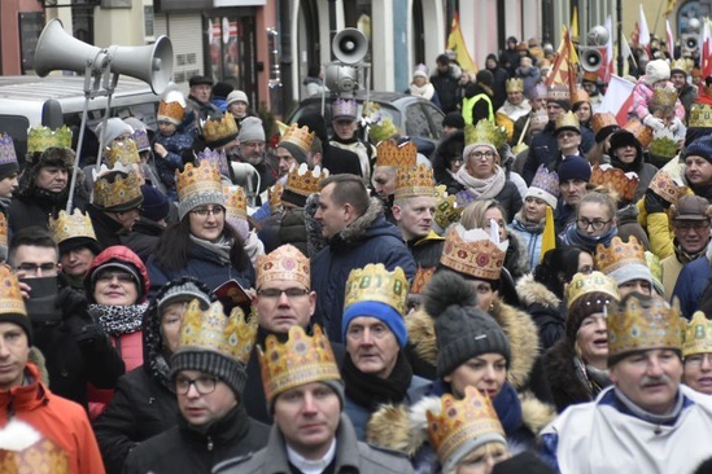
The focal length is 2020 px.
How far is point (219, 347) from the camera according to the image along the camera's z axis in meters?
6.54

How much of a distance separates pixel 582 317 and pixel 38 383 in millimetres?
2022

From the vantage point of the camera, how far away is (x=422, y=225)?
32.7ft

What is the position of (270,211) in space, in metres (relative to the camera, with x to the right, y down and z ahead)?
(-0.51, -0.15, 12.07)

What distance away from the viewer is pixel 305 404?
5626 millimetres

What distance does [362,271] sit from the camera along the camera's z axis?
7.59 meters

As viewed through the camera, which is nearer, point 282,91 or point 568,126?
point 568,126

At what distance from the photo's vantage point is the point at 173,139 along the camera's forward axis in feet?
50.5

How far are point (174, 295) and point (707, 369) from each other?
76.7 inches

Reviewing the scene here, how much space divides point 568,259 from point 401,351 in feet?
8.28

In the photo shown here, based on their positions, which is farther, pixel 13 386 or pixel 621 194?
pixel 621 194

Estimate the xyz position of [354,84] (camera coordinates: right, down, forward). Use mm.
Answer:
(-12, -1460, 19340)

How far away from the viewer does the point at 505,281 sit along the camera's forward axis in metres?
8.67

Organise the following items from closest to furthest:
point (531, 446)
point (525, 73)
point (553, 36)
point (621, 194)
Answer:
1. point (531, 446)
2. point (621, 194)
3. point (525, 73)
4. point (553, 36)

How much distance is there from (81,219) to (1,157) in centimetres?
257

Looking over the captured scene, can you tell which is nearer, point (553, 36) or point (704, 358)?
point (704, 358)

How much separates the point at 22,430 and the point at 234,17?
25031 mm

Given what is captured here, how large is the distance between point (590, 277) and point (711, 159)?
4.43 m

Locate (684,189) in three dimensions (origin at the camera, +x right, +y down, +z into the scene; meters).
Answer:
(1.92, -0.28, 11.77)

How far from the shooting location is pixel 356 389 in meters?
6.72

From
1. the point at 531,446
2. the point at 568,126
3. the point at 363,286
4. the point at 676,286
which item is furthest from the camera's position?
the point at 568,126

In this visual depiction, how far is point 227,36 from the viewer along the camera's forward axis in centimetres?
3036

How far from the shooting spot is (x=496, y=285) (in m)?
8.60
